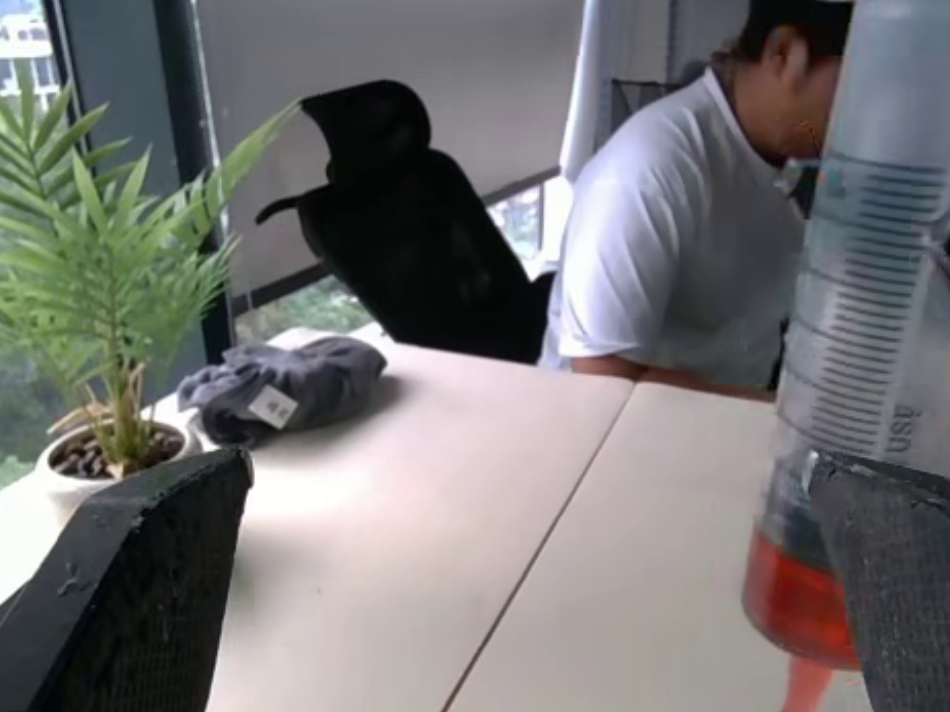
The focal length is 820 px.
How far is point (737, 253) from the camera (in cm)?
99.6
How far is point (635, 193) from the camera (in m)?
0.936
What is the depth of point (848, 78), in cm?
16.6
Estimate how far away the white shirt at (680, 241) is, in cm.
100.4
